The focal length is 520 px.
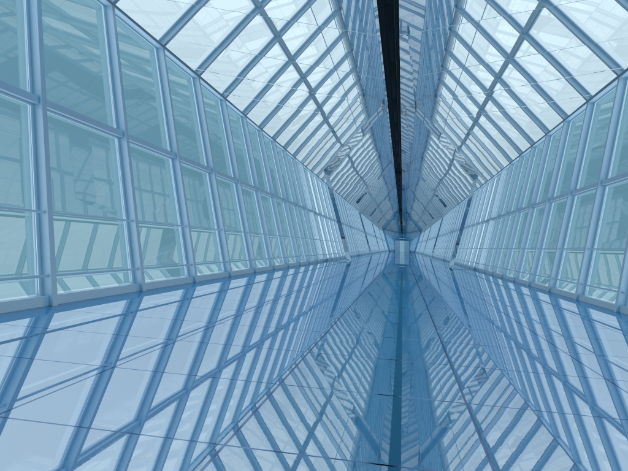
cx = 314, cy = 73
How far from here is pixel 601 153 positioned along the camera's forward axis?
27.9 meters

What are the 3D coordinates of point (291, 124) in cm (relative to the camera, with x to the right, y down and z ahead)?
(-68, 156, 1583)

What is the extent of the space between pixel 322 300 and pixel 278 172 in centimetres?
1250

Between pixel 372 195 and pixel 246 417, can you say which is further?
pixel 372 195

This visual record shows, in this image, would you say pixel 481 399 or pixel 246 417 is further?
pixel 481 399

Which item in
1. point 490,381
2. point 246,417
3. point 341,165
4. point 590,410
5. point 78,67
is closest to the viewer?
point 246,417

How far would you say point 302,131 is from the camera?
1650 cm

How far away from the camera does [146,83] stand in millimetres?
40168

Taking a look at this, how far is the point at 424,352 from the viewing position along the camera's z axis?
4.04 meters

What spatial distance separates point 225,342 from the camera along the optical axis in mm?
3993

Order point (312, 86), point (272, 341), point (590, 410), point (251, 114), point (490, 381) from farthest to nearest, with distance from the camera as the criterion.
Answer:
point (251, 114), point (312, 86), point (272, 341), point (490, 381), point (590, 410)

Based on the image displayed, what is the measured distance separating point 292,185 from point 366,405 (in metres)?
19.1

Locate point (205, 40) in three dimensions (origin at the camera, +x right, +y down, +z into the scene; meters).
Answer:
(-2.00, -0.61, 9.58)

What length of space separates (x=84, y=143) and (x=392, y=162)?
3012cm

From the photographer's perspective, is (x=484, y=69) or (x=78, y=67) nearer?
(x=484, y=69)

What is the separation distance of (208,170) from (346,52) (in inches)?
200

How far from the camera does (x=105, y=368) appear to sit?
303cm

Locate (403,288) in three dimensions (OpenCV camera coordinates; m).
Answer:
(1.77, 4.27, 10.32)

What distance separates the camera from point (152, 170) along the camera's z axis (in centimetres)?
3423

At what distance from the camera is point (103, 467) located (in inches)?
69.3

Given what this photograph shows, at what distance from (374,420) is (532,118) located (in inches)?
502

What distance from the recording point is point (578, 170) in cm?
1244

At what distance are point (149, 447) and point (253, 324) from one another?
10.2 feet
